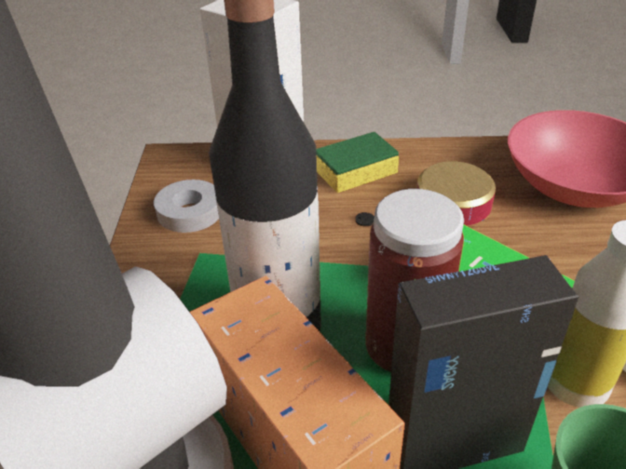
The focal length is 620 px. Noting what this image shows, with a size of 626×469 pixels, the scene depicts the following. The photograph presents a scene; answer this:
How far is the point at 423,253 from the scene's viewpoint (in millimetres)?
426

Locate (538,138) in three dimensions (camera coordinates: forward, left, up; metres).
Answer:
(0.753, -0.280, 0.120)

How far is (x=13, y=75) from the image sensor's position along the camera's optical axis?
26.6 centimetres

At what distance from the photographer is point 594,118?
2.450 feet

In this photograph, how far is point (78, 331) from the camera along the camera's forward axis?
30.7cm

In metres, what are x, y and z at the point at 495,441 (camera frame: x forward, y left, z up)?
(0.437, -0.131, -0.149)

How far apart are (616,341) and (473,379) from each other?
132 mm

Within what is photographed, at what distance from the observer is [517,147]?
728 mm

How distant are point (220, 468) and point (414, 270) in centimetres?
18.8

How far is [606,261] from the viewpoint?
416 mm

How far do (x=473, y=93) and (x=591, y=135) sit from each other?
2.121 m

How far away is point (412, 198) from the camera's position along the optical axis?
458mm

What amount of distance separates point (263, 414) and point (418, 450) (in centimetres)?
11.5

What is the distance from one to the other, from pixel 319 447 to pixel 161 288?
0.422 ft

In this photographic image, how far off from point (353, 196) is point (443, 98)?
7.141ft

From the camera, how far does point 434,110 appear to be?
2662 millimetres

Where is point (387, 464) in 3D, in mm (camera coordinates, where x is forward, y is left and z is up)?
(390, -48, -146)

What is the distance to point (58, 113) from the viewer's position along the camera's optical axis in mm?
2698
